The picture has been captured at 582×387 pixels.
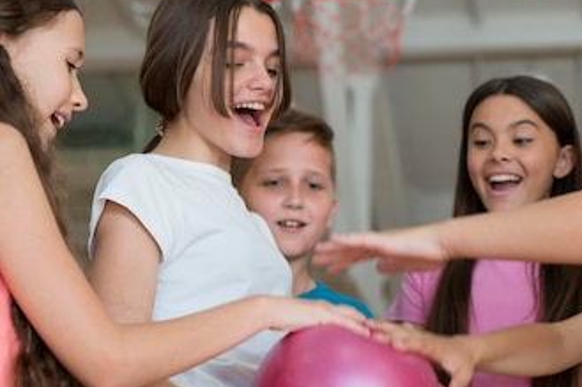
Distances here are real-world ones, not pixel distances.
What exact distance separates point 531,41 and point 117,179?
18.3 ft

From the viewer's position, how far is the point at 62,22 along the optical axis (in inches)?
72.8

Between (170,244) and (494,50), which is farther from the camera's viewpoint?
(494,50)

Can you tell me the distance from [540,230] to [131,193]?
588 mm

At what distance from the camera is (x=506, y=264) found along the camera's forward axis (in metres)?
2.56

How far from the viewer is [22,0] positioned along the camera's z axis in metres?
1.81

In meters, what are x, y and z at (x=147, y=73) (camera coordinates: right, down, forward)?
(-0.23, -0.19, 2.05)

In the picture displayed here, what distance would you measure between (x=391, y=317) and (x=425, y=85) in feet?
17.5

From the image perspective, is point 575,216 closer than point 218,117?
Yes

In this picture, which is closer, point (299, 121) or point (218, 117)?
point (218, 117)

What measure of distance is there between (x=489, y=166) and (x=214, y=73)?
2.78 ft

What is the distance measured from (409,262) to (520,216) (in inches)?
7.4

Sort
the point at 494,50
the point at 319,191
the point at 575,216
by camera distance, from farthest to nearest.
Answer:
the point at 494,50 > the point at 319,191 > the point at 575,216

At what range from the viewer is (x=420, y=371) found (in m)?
1.75

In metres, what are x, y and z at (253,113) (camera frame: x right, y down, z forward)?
(-0.06, -0.13, 2.07)

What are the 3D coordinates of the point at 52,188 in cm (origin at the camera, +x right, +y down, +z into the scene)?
(-31, -1, 170)

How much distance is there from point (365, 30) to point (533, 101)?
310 centimetres

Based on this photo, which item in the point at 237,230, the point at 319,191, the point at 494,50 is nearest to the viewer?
the point at 237,230

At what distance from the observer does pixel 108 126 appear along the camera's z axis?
26.3 ft

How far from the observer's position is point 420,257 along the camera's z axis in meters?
1.67

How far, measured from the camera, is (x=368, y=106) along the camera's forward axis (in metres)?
6.50

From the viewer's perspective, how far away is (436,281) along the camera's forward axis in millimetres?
2619

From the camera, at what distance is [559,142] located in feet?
8.86
